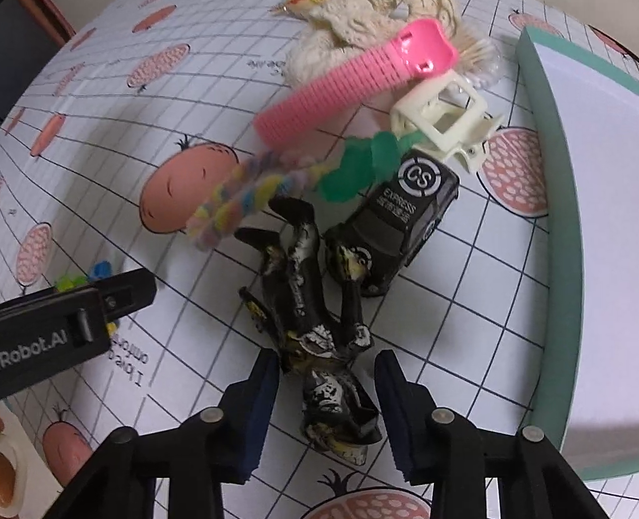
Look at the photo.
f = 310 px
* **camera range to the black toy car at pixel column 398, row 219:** 11.4 cm
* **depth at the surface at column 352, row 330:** 10.7 cm
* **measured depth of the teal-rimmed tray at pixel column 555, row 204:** 12.2 cm
